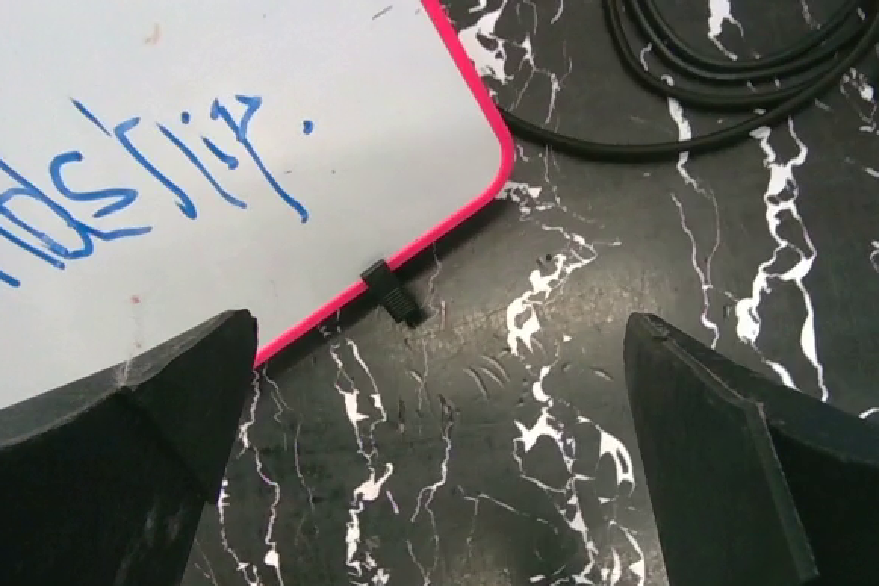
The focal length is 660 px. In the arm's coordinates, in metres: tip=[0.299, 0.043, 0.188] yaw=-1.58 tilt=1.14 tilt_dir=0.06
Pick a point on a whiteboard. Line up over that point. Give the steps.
Whiteboard: at (164, 112)
Going straight down, the gripper lands at: (501, 375)
Offset right in the image ≈ -0.103 m
Offset up in the image ≈ 0.081 m
Image right, in the arm's axes = (cos(yaw), sin(yaw)) = (cos(-1.58), sin(-1.58)) = (-0.009, -1.000)
Image up, in the arm's axes = (-sin(yaw), cos(yaw)) = (1.000, -0.009)
Move = offset right × image right + offset up × image up = -0.103 × (-0.009, -1.000) + 0.081 × (1.000, -0.009) = (0.082, 0.102) m
New position = tip + move = (0.299, 0.043) + (0.082, 0.102) = (0.381, 0.145) m
Length of the move = √(0.082² + 0.102²) = 0.131 m
Lined up already (within 0.02 m)? 0.131 ≥ 0.02, so no
